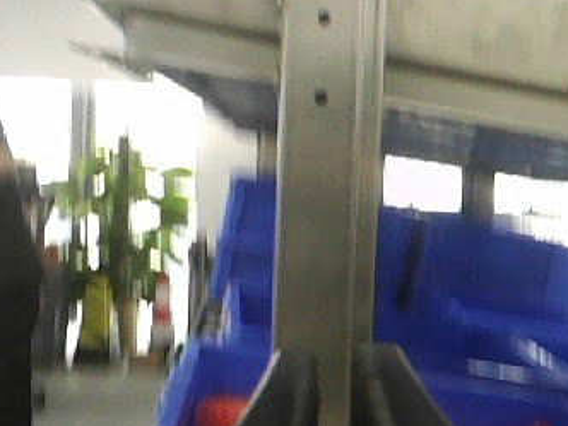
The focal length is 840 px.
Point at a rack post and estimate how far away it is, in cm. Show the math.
Position in the image: (324, 77)
Edges: (275, 246), (374, 249)
Size in pixels = √((374 - 275)² + (249 - 246)²) = 99 px
Actual size ≈ 6.5 cm
Depth = focal length × actual size / size in pixels = 840 × 6.5 / 99 = 55.2 cm
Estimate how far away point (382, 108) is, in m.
0.558
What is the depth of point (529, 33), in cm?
57.1
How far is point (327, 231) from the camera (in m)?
0.550
